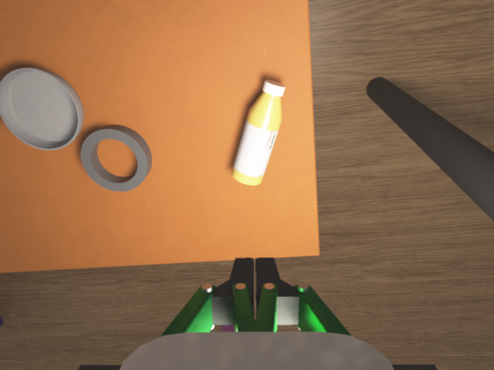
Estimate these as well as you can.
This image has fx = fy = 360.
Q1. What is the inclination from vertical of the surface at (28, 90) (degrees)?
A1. 90°

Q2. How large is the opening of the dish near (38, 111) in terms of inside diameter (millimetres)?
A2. 121 mm

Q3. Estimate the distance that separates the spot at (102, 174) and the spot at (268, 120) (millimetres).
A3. 293 mm

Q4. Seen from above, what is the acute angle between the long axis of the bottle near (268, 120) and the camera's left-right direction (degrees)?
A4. 74°

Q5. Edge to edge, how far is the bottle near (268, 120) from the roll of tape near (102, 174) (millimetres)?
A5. 134 mm

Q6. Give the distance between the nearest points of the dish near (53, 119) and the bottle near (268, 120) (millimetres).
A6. 242 mm

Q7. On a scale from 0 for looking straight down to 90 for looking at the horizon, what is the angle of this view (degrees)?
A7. 27°

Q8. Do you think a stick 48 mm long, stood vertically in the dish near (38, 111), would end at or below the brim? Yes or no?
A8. no

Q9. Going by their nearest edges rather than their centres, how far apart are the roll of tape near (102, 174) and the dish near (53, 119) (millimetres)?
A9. 14 mm

